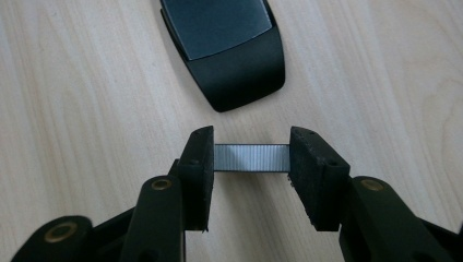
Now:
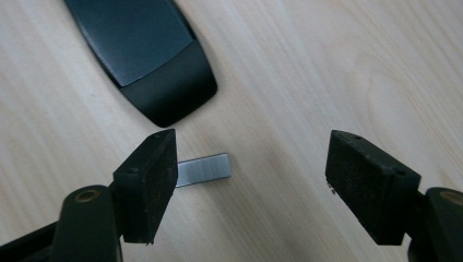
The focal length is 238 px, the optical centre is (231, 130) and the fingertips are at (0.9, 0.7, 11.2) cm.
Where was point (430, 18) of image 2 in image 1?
out of view
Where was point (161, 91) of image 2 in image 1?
[226, 72]
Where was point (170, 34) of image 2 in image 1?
[250, 16]
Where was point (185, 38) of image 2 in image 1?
[264, 23]
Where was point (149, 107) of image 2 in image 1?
[210, 87]
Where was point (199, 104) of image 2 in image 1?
[261, 95]
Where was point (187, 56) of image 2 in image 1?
[262, 41]
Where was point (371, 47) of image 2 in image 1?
[461, 73]
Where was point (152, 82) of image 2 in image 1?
[221, 61]
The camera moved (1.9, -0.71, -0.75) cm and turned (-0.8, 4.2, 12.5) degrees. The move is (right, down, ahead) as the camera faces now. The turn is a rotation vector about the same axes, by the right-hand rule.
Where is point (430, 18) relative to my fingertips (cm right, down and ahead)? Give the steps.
Match in image 1: out of view, so can't triangulate
Depth by eye: about 14.2 cm
Right of the camera: about 12.0 cm
Down from the camera: about -6.8 cm
From the fingertips = (right, down, depth) - fingertips = (12.0, -6.8, 14.2) - (0.9, 0.7, 11.2) = (11.1, -7.5, 3.0) cm
Between the fingers? no
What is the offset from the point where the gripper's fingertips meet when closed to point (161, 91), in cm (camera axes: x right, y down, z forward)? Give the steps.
Match in image 1: (226, 72)
Lens distortion: small
Corrected for the turn = (226, 72) rotated by (0.8, -4.2, -12.5) degrees = (196, 73)
Disparity in x = 196 - 161 = 35 px
Pixels from centre = 196 - 231 = -35 px
Depth = (focal length * move right - pixels from centre * move ahead) / disparity = (238 * 1.9 - (-35) * (-0.75)) / 35 = (452.2 - 26.25) / 35 = 425.95 / 35 = 12.2 cm
Right of the camera = (x - centre x) * depth / focal length = (161 - 231) * 12.2 / 238 = -3.6 cm
Down from the camera = (y - centre y) * depth / focal length = (91 - 130) * 12.2 / 238 = -2.0 cm
From the fingertips = (right, down, depth) - fingertips = (-3.6, -2.0, 12.2) - (0.9, 0.7, 11.2) = (-4.5, -2.7, 1.0) cm
Between the fingers? no
